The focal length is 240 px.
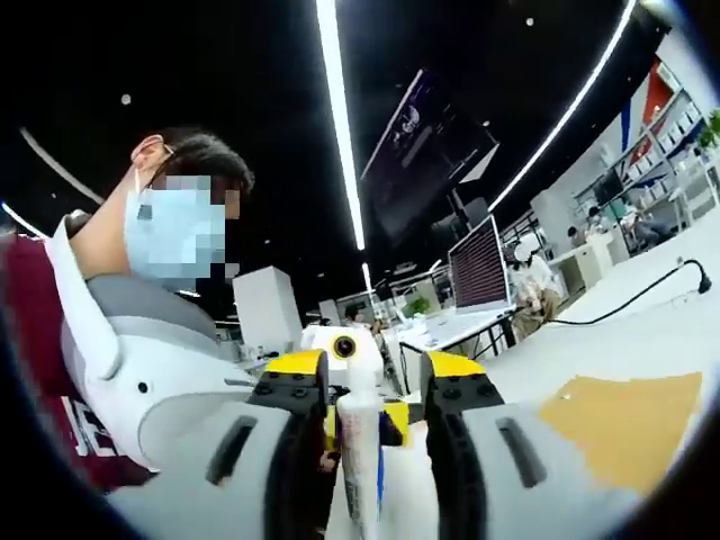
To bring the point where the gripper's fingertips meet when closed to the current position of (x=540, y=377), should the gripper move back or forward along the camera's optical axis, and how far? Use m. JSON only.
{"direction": "forward", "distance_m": 0.175}

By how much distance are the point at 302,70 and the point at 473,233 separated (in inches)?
80.29

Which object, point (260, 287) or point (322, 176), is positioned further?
point (260, 287)

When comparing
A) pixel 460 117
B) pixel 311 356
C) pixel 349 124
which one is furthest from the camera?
pixel 349 124

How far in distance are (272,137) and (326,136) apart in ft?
1.993

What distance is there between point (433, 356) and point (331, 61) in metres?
1.992

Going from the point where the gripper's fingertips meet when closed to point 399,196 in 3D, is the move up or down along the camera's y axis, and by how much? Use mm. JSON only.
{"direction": "up", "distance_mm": 276}

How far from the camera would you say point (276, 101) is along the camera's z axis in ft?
6.017

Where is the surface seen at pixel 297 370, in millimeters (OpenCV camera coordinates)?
(-30, 50, 88)

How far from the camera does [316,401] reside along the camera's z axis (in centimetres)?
7.0

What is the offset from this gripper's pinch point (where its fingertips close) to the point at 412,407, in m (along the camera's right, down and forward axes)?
(0.074, 0.251, 0.265)

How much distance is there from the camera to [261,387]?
0.247ft

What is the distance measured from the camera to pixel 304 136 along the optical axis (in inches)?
91.68

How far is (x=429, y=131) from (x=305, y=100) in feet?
6.076

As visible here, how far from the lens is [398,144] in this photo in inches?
32.08

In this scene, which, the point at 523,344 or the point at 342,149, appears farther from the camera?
the point at 342,149

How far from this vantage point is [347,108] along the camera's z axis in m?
1.789

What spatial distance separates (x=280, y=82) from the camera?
5.426 ft

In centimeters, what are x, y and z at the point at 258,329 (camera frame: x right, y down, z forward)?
(-202.6, 138.7, 384.1)

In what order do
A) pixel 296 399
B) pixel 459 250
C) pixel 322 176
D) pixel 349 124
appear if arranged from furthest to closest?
pixel 322 176
pixel 349 124
pixel 459 250
pixel 296 399

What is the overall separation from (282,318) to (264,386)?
430.4 cm

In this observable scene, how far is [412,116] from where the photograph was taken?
0.710 meters

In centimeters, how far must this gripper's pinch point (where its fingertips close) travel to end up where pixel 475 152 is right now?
61.1

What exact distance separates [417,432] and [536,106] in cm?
410.3

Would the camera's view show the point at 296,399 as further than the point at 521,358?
No

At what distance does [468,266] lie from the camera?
74.9 cm

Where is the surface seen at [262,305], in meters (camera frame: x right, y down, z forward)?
(-1.987, 0.976, 4.043)
